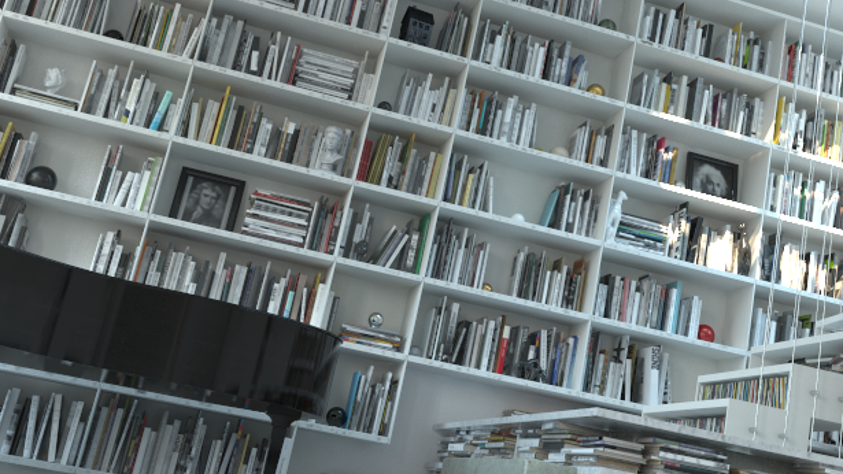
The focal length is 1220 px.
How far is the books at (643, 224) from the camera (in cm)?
629.6
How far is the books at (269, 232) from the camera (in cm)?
571.4
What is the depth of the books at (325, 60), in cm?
601.0
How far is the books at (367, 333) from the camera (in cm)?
566.0
